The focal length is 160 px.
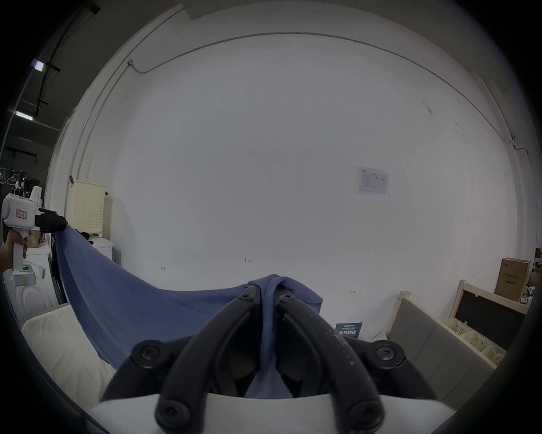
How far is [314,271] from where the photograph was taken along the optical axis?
0.81 m

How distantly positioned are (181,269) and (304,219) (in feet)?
2.76

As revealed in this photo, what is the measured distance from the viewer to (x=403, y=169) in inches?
29.79

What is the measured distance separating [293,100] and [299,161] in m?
0.46

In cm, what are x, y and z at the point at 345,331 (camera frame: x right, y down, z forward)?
(46.2, 70.3, 76.1)

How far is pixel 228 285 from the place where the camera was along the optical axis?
0.87 m

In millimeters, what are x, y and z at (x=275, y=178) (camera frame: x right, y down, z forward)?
(21, -213, 861)

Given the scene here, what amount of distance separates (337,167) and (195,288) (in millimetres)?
1140

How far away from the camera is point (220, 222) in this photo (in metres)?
0.90

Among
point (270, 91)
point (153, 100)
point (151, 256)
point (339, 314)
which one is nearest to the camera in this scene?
point (339, 314)

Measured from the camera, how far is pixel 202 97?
37.87 inches

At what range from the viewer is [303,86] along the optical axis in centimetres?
85.6

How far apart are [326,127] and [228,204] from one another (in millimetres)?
743

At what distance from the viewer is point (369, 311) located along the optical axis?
29.52 inches

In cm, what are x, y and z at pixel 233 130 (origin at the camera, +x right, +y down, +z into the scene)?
(-24.0, -55.7, 90.8)

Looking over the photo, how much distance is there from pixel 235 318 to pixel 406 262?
110.2 cm

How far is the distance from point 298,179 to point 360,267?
0.60 meters

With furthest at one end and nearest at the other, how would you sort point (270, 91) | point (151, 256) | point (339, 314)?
1. point (151, 256)
2. point (270, 91)
3. point (339, 314)

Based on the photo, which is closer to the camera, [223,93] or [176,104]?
[223,93]

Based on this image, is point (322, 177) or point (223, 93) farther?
point (223, 93)

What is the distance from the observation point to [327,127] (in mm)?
831

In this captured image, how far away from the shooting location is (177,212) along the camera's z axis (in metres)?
0.94
